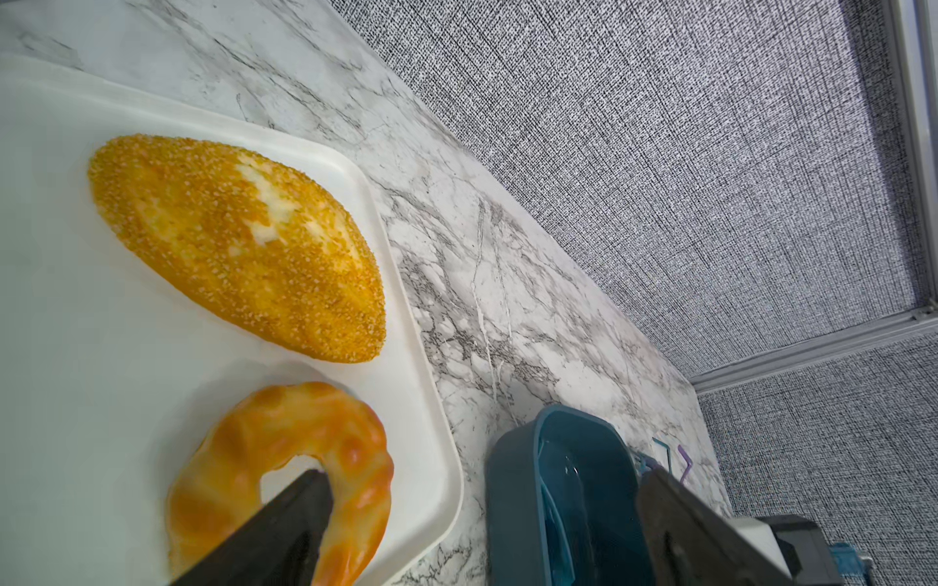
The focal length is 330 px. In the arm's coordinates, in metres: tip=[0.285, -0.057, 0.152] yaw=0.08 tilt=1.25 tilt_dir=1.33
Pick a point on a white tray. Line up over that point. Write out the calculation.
White tray: pixel (125, 369)
Spot straight below the gripper: (298, 522)
Offset right in the image ~ -0.096 m
Offset up in the image ~ 0.052 m
Image right, in the arm's axes = (cos(yaw), sin(yaw)) = (cos(0.08), sin(0.08)) = (0.997, 0.080)
Image up, in the arm's axes = (-sin(yaw), cos(yaw)) = (-0.080, 0.997)
Move = offset right * image right + offset up * image up = -0.096 * (0.997, 0.080) + 0.052 * (-0.080, 0.997) = (-0.100, 0.044) m
New position = tip + move = (0.285, -0.057) + (-0.100, 0.044) = (0.185, -0.013) m
Distance to move = sqrt((-0.100)**2 + 0.044**2) = 0.109 m
Lined up before the move (within 0.02 m)? 0.109 >= 0.02, so no
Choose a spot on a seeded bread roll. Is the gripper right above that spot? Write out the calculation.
Seeded bread roll: pixel (229, 222)
Spot straight below the gripper: (298, 522)
Offset right in the image ~ -0.088 m
Offset up in the image ~ 0.113 m
Image right, in the arm's axes = (cos(yaw), sin(yaw)) = (cos(0.08), sin(0.08)) = (0.997, 0.080)
Image up, in the arm's axes = (-sin(yaw), cos(yaw)) = (-0.080, 0.997)
Move = offset right * image right + offset up * image up = -0.088 * (0.997, 0.080) + 0.113 * (-0.080, 0.997) = (-0.097, 0.106) m
New position = tip + move = (0.285, -0.057) + (-0.097, 0.106) = (0.188, 0.049) m
Distance to move = sqrt((-0.097)**2 + 0.106**2) = 0.144 m
Lined up (within 0.02 m)? 0.144 >= 0.02, so no
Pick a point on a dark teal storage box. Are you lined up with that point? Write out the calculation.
Dark teal storage box: pixel (562, 479)
Spot straight below the gripper: (298, 522)
Offset right in the image ~ 0.236 m
Offset up in the image ~ 0.046 m
Image right, in the arm's axes = (cos(yaw), sin(yaw)) = (cos(0.08), sin(0.08)) = (0.997, 0.080)
Image up, in the arm's axes = (-sin(yaw), cos(yaw)) = (-0.080, 0.997)
Move = offset right * image right + offset up * image up = 0.236 * (0.997, 0.080) + 0.046 * (-0.080, 0.997) = (0.232, 0.065) m
New position = tip + move = (0.285, -0.057) + (0.232, 0.065) = (0.517, 0.008) m
Distance to move = sqrt(0.232**2 + 0.065**2) = 0.241 m
Lined up (within 0.02 m)? 0.241 >= 0.02, so no
